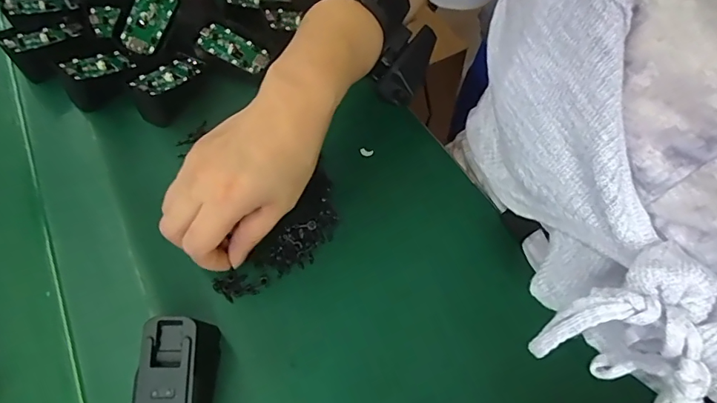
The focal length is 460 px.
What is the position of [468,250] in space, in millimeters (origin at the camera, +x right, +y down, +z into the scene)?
(76, 34, 327)

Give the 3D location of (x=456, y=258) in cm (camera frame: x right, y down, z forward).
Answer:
(6.7, 3.9, 32.7)

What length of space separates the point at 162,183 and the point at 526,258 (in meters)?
0.271

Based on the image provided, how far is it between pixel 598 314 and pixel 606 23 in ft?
0.346

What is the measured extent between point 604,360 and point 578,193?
7.2 centimetres

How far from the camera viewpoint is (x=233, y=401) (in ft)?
0.916

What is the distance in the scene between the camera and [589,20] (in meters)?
0.175

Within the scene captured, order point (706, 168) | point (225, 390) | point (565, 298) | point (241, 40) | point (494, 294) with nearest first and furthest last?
point (706, 168)
point (565, 298)
point (225, 390)
point (494, 294)
point (241, 40)

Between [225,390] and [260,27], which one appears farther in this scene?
[260,27]

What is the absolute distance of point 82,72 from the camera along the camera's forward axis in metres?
0.372

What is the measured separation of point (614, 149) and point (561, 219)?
51 mm

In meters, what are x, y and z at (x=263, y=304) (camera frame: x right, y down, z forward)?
(-0.064, 0.068, 0.309)

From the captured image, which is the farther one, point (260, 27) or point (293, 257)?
point (260, 27)

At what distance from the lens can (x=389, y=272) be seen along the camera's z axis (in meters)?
0.327

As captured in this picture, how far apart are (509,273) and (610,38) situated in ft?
0.592

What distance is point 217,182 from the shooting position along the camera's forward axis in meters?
0.262

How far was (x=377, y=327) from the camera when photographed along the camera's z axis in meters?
0.311

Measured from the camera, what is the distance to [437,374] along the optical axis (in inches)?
11.61

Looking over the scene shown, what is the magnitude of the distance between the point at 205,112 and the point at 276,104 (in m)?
0.145

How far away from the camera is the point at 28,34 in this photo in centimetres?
39.6

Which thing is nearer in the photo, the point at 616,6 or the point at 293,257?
the point at 616,6

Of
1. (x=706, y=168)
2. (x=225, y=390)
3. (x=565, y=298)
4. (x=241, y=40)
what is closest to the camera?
(x=706, y=168)

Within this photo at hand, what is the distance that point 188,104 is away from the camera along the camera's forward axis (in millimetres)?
395
